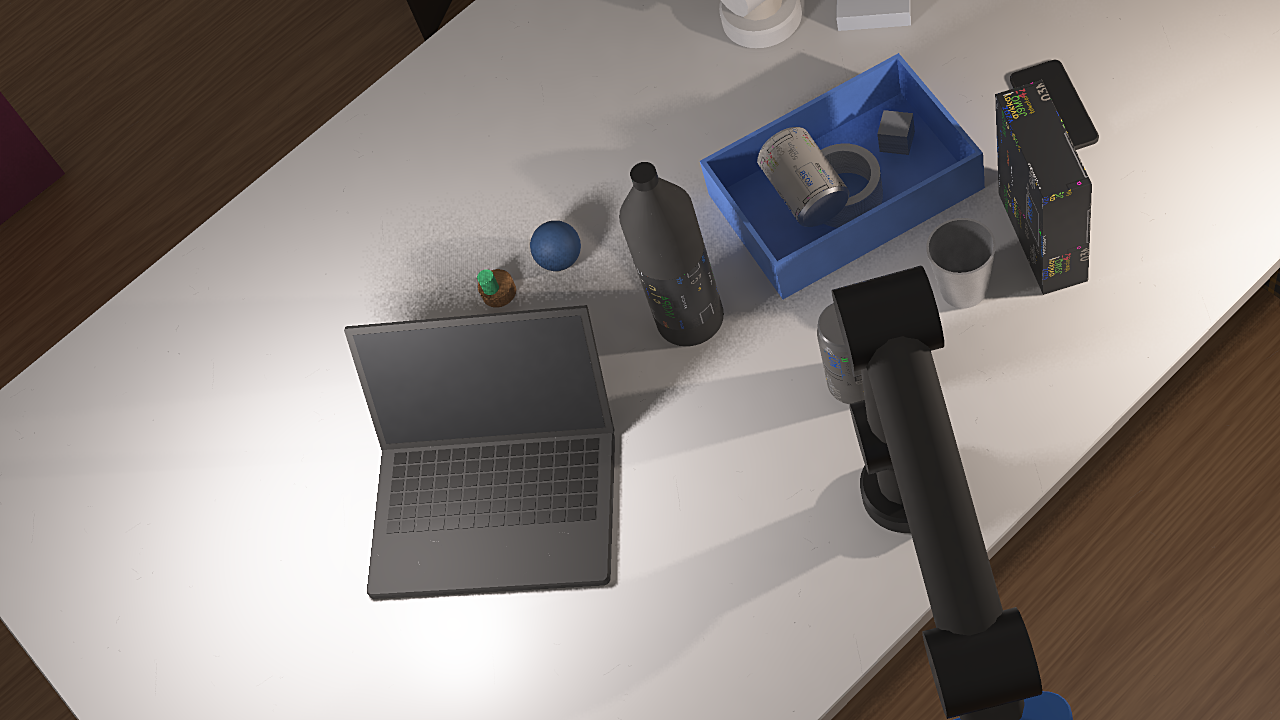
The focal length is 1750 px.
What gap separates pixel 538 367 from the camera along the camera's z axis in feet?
6.935

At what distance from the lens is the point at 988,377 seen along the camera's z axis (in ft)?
6.923

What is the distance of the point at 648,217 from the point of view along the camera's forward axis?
2.003m

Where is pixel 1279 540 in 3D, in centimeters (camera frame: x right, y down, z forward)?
(102.2, 28.9, 279.8)

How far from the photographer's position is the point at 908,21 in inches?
94.53

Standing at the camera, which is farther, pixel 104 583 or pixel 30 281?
pixel 30 281

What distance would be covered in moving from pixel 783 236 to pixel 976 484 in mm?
433

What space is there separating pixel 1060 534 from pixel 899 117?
91.7cm

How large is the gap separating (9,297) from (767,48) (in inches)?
74.13

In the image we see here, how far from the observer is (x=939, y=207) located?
2234mm

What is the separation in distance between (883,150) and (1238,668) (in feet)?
3.436

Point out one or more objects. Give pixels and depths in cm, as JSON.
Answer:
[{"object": "box", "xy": [1043, 186], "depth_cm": 198.9}, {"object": "cup", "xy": [962, 256], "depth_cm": 217.0}]

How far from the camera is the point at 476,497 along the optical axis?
84.67 inches

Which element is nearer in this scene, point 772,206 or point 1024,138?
point 1024,138

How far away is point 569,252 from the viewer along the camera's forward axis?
7.447 feet

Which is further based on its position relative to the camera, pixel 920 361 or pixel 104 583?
pixel 104 583

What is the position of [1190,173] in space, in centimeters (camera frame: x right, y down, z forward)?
(69.2, -23.4, 220.0)

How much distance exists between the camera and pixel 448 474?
217.5 cm
